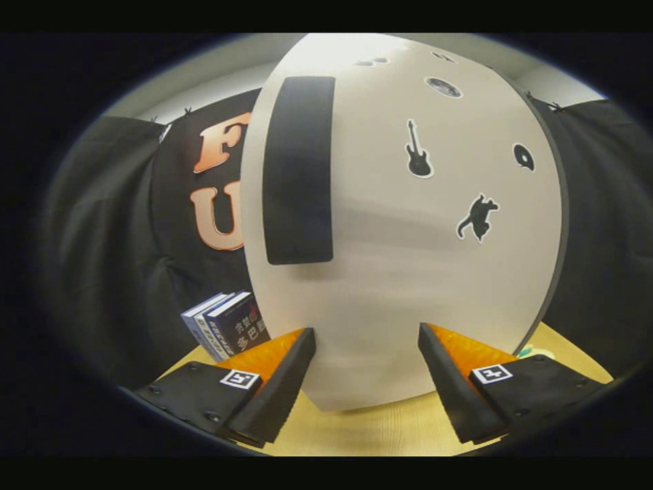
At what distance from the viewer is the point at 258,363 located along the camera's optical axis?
0.337 feet

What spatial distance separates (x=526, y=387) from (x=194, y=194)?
940 millimetres

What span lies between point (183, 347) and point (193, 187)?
0.664 metres

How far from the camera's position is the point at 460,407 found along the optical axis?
0.058 metres

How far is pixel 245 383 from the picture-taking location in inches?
2.95

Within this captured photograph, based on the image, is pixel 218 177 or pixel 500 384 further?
pixel 218 177

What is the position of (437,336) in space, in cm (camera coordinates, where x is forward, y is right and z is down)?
(12.2, 6.9, 6.7)

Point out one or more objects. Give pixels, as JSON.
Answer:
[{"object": "white cabinet door", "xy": [400, 273]}, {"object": "pale wooden table", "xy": [373, 432]}]

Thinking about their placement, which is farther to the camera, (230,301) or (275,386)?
(230,301)

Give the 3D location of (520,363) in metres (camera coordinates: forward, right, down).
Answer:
(0.060, 0.085, 0.062)

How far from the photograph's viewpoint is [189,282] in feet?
2.529

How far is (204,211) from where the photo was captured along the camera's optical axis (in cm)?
72.7

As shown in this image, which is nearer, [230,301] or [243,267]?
[230,301]

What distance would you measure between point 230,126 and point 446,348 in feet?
3.040

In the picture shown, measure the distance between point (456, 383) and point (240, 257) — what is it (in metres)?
0.757

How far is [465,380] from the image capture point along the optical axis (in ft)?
0.223

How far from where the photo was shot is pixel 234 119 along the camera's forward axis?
0.680 metres

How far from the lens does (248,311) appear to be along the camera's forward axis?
0.488 metres
